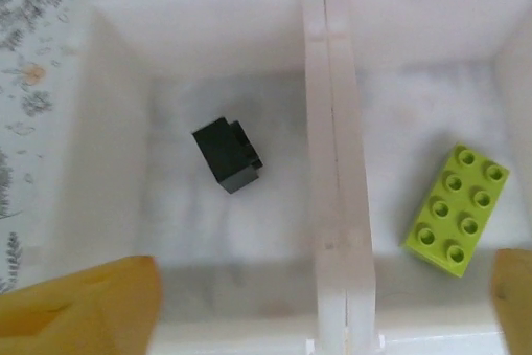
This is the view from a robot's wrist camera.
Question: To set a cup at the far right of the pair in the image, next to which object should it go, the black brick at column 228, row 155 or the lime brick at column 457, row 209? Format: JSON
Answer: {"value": "the lime brick"}

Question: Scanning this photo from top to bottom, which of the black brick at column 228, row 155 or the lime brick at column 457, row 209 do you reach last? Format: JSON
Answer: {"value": "the lime brick"}

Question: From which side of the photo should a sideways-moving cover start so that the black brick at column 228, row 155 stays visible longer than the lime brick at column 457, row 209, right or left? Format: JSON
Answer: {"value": "right"}

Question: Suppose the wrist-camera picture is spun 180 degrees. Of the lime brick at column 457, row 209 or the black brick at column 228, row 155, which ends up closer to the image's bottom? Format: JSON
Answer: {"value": "the black brick"}

